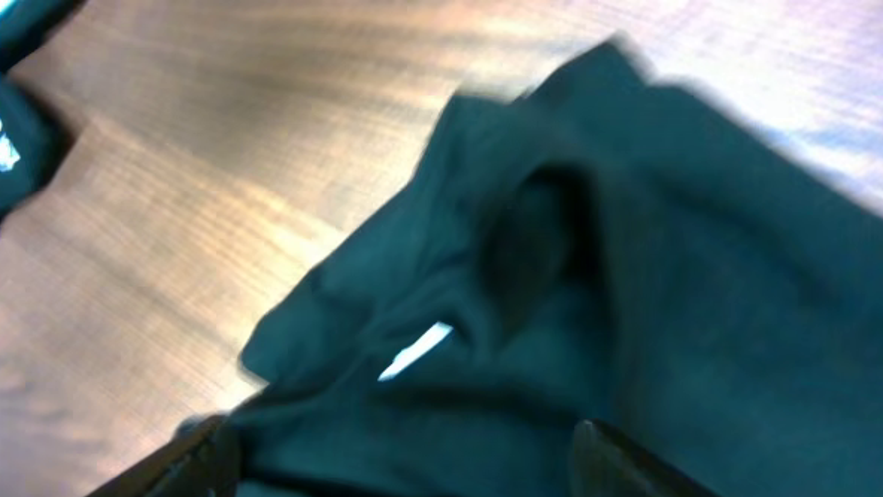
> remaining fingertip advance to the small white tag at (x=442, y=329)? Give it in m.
0.108 m
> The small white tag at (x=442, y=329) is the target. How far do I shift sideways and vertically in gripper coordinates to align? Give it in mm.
right by 16 mm, down by 40 mm
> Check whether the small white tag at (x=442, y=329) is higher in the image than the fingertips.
yes
